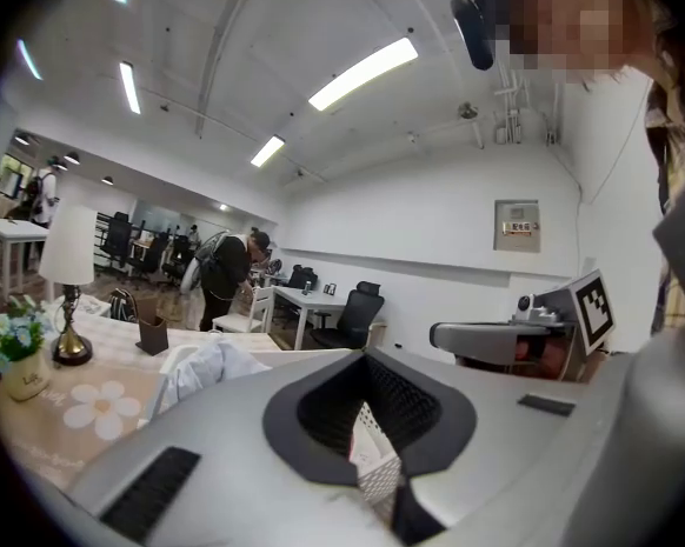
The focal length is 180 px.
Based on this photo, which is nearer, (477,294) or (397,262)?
(477,294)

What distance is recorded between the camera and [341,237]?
2.92 m

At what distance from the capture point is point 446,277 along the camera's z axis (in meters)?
1.79

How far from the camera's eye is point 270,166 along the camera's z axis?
3.58 m

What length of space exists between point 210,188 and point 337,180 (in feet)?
9.29

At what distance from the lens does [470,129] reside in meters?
1.38

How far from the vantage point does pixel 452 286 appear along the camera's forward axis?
1.73m

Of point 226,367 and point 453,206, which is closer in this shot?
point 226,367

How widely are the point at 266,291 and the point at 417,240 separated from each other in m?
1.78

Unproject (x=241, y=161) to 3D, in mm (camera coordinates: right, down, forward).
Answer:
(-2416, -2559, 3442)

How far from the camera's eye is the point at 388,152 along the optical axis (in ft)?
7.38

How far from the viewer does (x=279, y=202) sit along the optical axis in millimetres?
4328

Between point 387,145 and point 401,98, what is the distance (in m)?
0.73

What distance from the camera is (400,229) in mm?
2172

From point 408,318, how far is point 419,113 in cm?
253.9

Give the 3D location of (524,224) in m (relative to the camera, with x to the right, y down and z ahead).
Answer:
(1.764, -0.458, 1.172)

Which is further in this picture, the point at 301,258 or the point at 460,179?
the point at 301,258

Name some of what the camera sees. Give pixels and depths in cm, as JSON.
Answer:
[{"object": "grey garment", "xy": [211, 364], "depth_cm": 20.8}]
